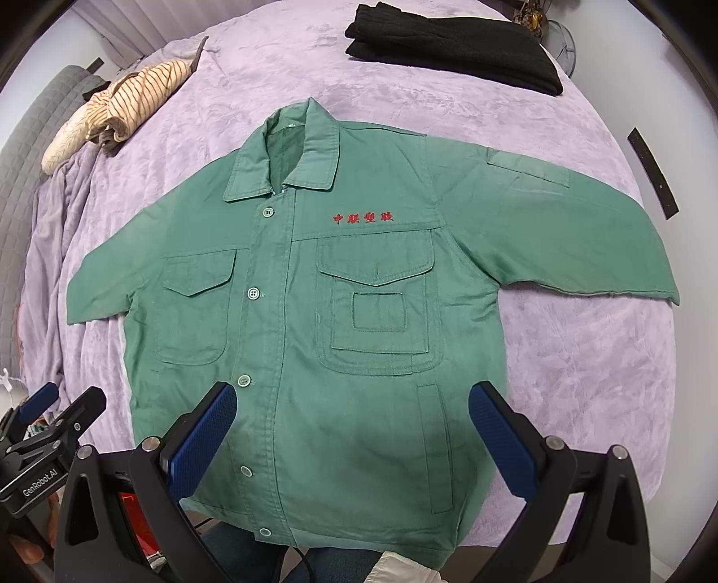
which is nearer, the point at (430, 490) or the point at (214, 257)
The point at (430, 490)

How far does the camera sit from the point at (370, 519)?
22.3 centimetres

farther from camera: the point at (468, 263) than the point at (164, 459)?
Yes

Let me know the depth of the point at (357, 284).
31.2 centimetres

depth of the point at (569, 252)
25.7 centimetres

Estimate the real-world distance between the point at (164, 459) and the point at (468, 263).
31.1 centimetres

